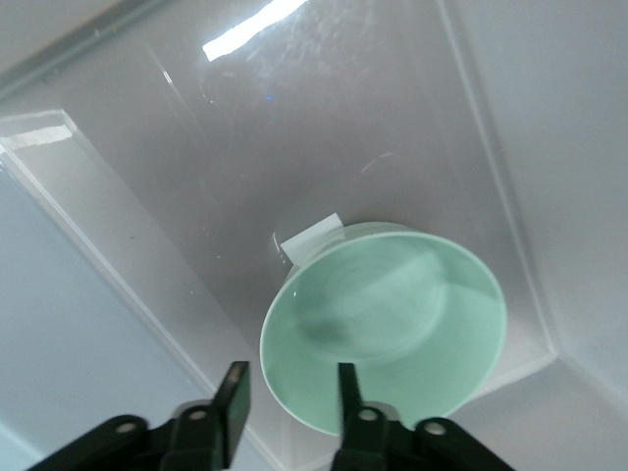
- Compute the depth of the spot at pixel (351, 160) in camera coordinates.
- 19 cm
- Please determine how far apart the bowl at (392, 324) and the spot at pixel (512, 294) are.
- 8 cm
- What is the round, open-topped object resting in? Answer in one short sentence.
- It is resting in a shiny, pale bin with raised sides.
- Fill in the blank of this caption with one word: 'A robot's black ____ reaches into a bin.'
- Gripper
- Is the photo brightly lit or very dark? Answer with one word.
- Bright
